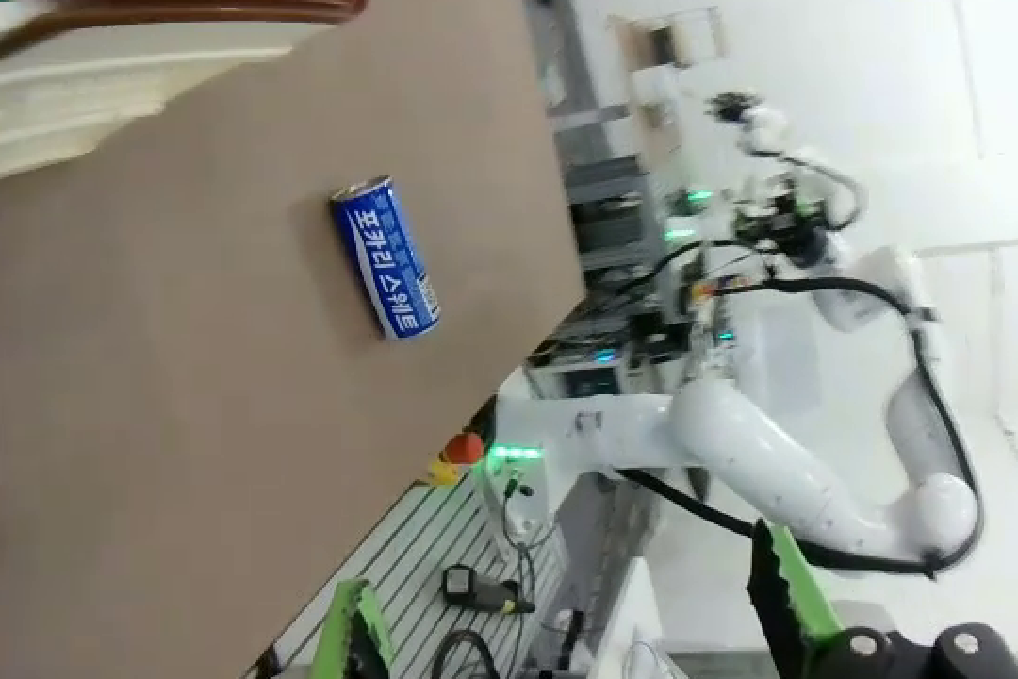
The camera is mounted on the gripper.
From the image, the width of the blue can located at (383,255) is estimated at 5.1 cm.
